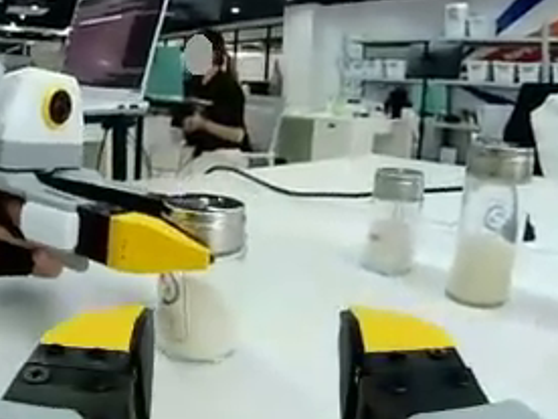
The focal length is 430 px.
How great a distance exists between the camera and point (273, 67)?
18.700 feet

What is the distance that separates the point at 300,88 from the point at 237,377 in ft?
18.69

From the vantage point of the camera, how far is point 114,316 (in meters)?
0.10

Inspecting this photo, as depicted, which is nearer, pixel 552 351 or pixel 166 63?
pixel 552 351

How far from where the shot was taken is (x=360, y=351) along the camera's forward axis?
91 millimetres

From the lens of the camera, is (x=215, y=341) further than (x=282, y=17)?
No

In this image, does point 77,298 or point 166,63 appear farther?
point 166,63

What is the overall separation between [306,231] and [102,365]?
1.347ft

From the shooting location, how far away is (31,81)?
0.690ft

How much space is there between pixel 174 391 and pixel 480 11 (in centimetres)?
576.8

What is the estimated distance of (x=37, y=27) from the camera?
5166 millimetres

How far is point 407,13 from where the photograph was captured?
5096mm

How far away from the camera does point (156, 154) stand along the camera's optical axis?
2217 millimetres

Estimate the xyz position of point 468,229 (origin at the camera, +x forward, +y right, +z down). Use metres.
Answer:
(0.300, 0.141, 0.020)

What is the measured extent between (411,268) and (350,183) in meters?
0.42

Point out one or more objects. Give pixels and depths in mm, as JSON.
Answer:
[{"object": "laptop", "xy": [120, 49], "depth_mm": 729}]

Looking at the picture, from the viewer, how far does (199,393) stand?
20.0cm

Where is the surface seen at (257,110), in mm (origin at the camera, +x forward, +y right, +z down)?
(2728, -137, -643)
